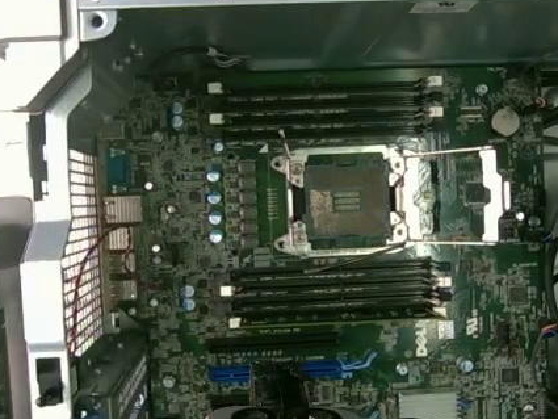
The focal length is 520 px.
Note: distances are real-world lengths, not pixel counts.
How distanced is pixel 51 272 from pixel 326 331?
21.1cm

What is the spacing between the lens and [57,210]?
0.712ft

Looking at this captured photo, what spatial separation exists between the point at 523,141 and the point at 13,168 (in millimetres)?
365

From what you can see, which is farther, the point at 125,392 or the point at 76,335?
the point at 125,392

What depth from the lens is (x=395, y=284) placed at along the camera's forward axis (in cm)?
36.4

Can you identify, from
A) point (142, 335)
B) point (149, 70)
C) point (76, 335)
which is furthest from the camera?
point (142, 335)

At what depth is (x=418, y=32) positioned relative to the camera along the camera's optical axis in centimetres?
28.8

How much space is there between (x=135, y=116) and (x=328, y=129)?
0.133m

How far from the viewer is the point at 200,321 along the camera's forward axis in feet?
1.169

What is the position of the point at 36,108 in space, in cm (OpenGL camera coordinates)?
(-10.2, 4.3, -21.3)

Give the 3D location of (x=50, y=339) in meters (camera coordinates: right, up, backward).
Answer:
(-0.092, -0.052, -0.203)

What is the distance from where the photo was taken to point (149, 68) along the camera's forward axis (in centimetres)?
31.1

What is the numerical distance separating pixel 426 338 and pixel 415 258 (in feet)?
0.191

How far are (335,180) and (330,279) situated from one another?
0.225ft

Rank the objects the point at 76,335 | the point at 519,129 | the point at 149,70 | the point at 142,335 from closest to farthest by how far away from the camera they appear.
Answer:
the point at 76,335
the point at 149,70
the point at 142,335
the point at 519,129

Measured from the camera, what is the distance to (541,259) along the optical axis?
376 millimetres

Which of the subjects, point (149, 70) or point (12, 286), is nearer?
point (149, 70)

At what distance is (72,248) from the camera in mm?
266

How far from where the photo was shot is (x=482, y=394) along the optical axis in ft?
1.225

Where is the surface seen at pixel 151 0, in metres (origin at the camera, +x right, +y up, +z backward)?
(-0.051, 0.084, -0.206)

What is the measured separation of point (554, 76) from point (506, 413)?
246mm

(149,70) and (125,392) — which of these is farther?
(149,70)

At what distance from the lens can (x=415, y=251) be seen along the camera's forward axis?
1.199 ft
